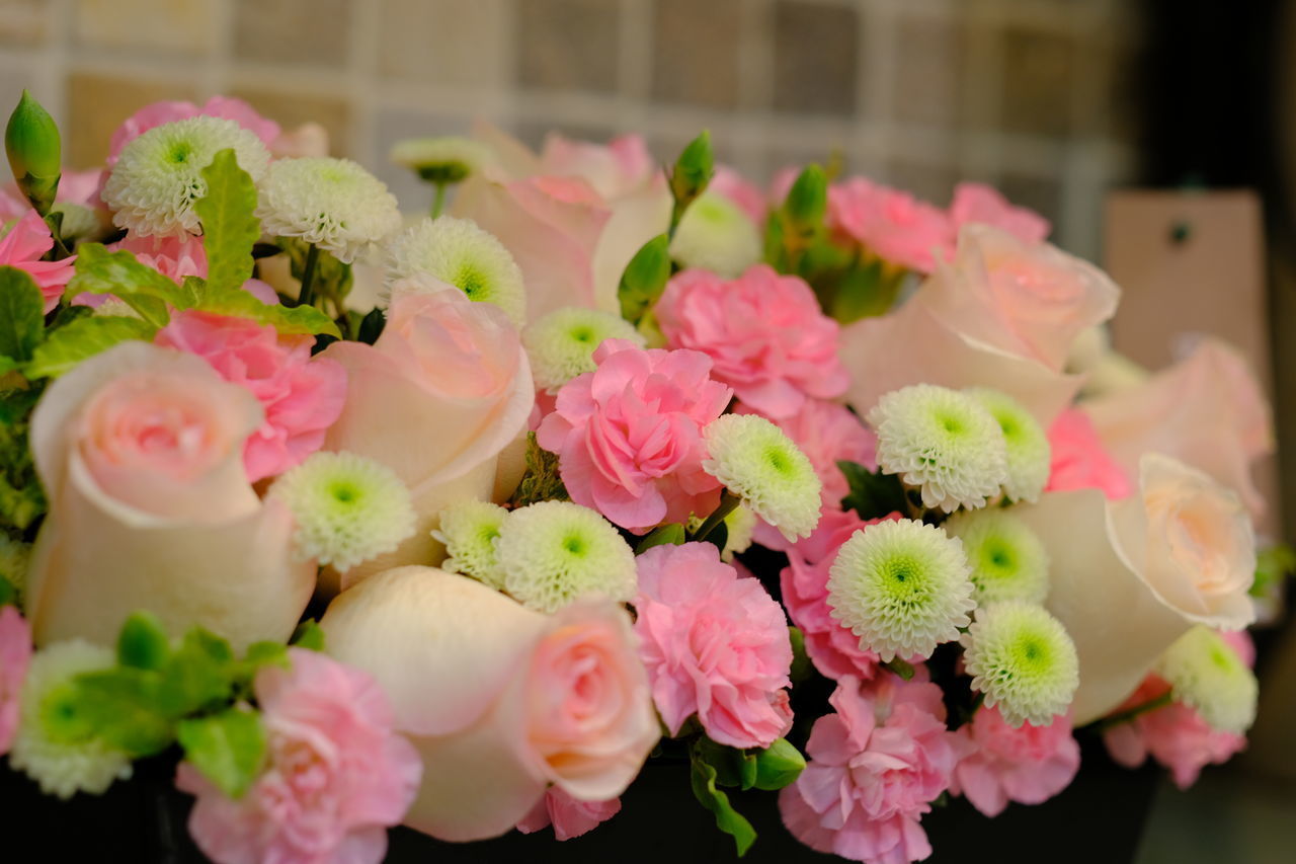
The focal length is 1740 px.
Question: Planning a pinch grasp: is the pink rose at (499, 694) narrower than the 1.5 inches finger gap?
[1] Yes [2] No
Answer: [2]

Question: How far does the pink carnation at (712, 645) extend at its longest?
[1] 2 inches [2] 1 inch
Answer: [1]

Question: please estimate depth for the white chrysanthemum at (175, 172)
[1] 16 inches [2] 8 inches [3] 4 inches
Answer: [1]

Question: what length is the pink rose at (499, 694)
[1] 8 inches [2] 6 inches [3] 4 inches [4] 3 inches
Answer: [4]

